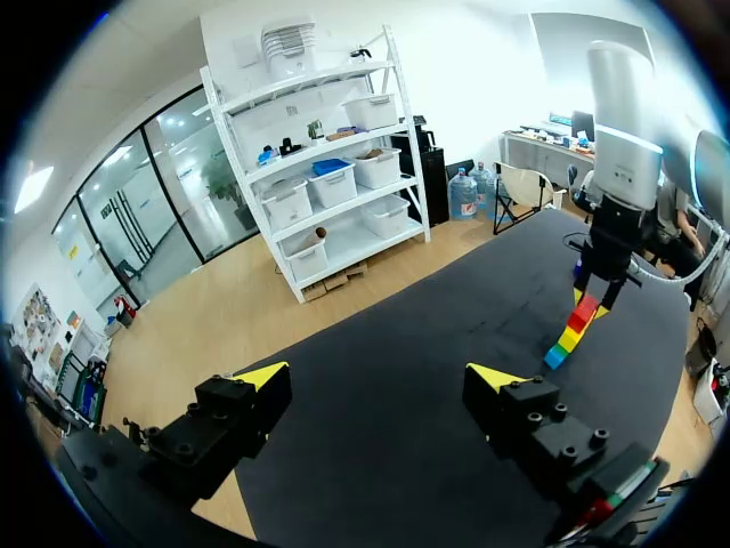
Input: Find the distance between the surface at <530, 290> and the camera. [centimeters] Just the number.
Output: 46.0
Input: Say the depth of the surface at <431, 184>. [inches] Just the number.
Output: 72.1
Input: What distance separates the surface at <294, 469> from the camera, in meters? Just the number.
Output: 0.281
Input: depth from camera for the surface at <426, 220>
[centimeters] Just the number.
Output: 182.6
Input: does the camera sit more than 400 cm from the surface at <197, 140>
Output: No.
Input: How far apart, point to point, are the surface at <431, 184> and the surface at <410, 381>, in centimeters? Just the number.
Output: 178.2
